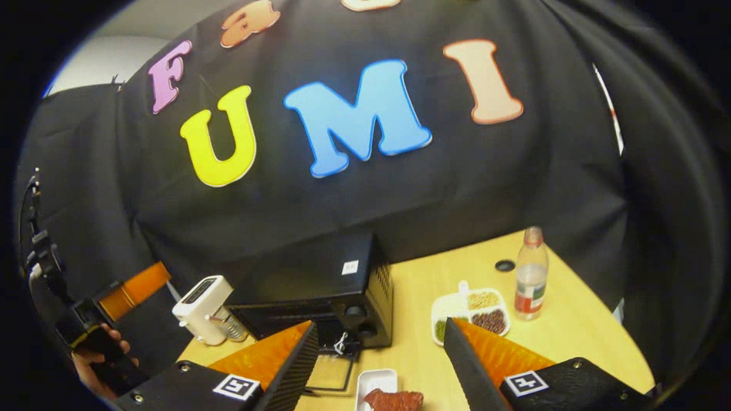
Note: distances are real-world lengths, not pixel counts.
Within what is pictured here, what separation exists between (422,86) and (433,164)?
9.11 inches

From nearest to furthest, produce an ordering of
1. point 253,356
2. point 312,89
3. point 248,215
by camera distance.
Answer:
point 253,356, point 312,89, point 248,215

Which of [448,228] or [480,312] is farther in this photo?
[448,228]

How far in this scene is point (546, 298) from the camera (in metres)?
0.38

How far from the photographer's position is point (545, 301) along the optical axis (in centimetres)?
38.0

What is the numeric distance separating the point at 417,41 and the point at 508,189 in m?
0.52

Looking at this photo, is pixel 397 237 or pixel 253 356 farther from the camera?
pixel 397 237

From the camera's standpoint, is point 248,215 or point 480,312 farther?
point 248,215

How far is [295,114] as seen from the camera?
1.962ft

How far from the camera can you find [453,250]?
690mm

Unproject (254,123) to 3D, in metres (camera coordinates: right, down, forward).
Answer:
(-0.312, -0.264, 0.612)

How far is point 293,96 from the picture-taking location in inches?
22.93

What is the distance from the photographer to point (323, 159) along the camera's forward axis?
63.0 centimetres

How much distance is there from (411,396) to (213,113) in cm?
88.8

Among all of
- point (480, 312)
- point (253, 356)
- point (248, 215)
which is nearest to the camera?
point (253, 356)

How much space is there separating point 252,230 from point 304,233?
0.574ft

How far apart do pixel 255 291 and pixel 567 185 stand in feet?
2.82

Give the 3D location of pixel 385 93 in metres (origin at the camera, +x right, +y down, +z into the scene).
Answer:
(0.047, -0.318, 0.561)

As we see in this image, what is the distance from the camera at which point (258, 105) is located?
1.953ft

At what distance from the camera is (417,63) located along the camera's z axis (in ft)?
1.72

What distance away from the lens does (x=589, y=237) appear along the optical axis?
19.88 inches

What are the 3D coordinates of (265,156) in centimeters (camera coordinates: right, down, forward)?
(-28.0, -15.6, 64.1)

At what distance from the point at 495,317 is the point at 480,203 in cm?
35.1
